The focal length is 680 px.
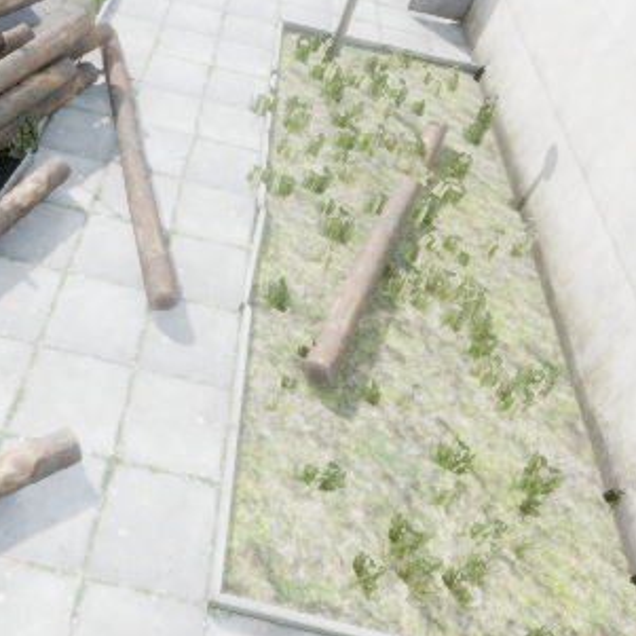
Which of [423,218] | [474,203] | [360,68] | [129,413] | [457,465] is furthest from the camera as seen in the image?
[360,68]

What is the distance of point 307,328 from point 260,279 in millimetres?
799

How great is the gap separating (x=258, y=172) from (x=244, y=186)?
11.5 inches

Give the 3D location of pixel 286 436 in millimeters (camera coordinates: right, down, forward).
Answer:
(-369, 1093, 6819)

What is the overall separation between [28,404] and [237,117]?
5.59 metres

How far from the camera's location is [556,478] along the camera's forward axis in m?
7.13

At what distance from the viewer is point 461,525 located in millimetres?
6901

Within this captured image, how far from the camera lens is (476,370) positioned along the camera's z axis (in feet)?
26.3

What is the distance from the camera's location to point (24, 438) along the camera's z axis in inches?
231

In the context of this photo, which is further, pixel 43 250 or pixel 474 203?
pixel 474 203

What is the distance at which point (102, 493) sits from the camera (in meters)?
5.85

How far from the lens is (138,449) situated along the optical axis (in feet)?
20.3

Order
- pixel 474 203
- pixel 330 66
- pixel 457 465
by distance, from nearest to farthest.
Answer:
pixel 457 465, pixel 474 203, pixel 330 66

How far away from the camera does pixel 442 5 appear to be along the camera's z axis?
1370 centimetres

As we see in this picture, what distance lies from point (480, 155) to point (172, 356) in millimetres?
6500

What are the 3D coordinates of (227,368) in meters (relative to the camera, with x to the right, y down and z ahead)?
(-0.98, 0.49, 7.05)

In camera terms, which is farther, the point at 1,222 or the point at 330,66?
the point at 330,66

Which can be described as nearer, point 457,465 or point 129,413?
point 129,413

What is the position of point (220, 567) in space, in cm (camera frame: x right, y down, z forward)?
(-84, 195, 572)

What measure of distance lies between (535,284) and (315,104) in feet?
13.8

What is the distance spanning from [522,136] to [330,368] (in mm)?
5652

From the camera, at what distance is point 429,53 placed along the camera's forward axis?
12595 mm

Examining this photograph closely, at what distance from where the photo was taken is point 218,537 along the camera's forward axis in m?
5.85
